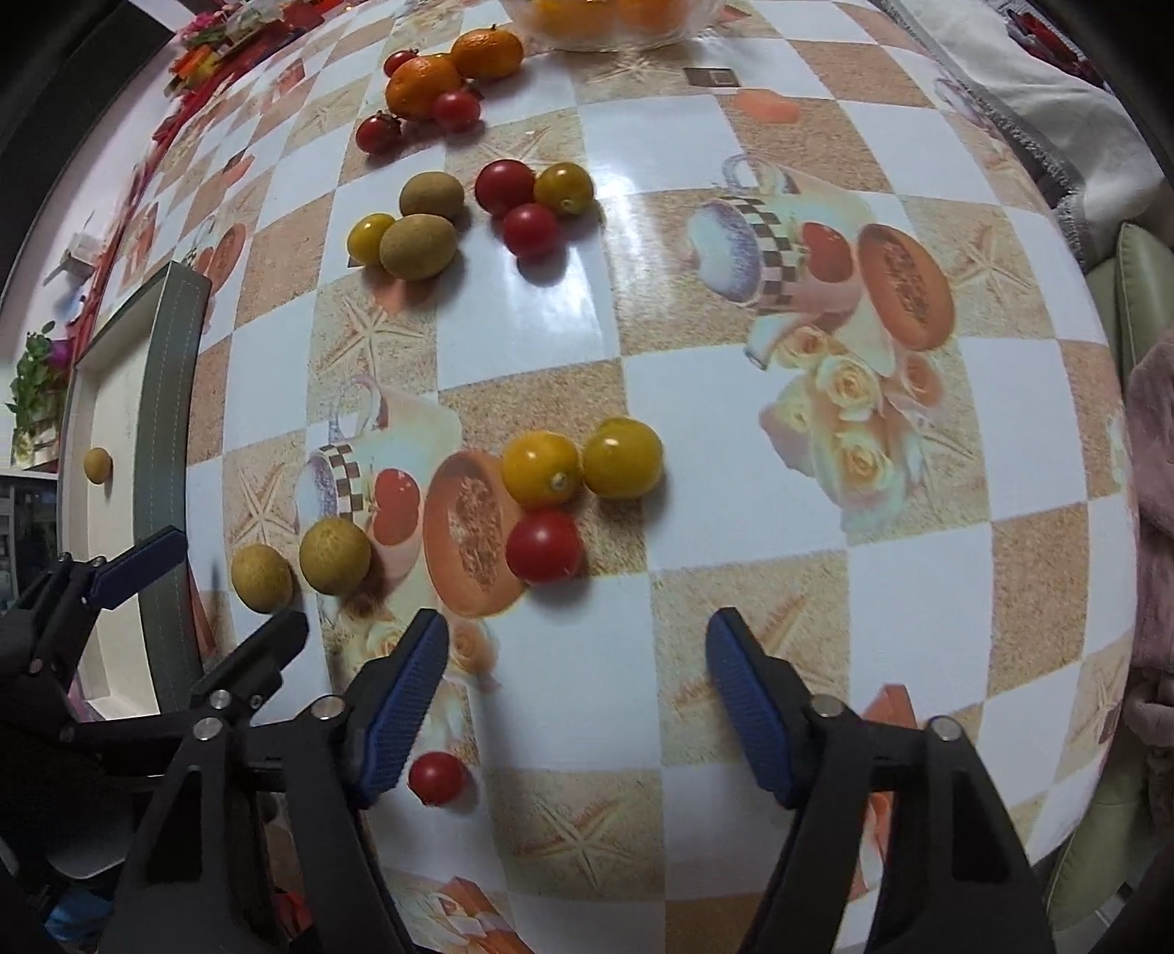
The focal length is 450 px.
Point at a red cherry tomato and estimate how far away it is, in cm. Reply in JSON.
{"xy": [544, 547], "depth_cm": 11.9}
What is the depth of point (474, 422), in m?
0.142
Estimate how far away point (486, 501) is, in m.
0.140
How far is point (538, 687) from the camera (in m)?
0.134
